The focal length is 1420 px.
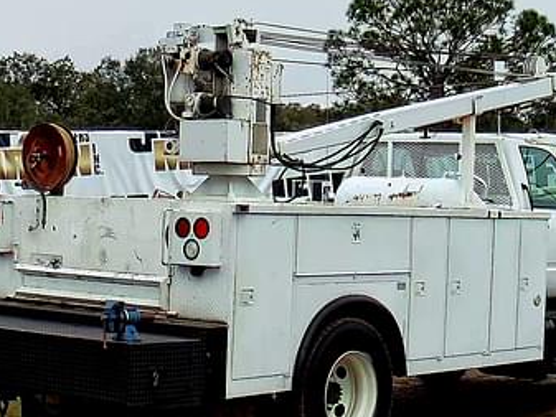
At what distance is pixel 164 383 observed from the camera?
818 centimetres

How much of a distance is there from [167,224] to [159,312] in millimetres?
565

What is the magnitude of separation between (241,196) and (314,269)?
0.82m

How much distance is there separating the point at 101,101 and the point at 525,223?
154ft

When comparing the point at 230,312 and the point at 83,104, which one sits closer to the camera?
the point at 230,312

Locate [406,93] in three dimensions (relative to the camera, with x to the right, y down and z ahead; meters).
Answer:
(1.23, -1.10, 13.55)

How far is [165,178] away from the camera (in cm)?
2339

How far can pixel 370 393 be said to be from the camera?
9797mm

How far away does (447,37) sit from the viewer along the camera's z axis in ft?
142

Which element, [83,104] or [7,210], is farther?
[83,104]

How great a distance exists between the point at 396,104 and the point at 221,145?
4.78 meters

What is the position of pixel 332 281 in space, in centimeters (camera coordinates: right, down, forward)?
(36, 48, 934)

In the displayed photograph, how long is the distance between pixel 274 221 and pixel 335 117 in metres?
6.46

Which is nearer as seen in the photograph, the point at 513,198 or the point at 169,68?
the point at 169,68

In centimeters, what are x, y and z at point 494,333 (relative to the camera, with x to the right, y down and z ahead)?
(166, 96, 1088)

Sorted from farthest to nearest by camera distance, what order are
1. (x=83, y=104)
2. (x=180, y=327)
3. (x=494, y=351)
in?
(x=83, y=104) → (x=494, y=351) → (x=180, y=327)

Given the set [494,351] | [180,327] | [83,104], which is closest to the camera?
[180,327]

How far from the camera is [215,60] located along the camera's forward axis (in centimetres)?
964

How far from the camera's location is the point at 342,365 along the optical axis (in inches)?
381

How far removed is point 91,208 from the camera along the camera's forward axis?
9.46 metres

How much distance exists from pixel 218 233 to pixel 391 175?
3.83 meters

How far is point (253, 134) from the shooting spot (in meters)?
9.64

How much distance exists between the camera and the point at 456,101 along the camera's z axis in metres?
11.5
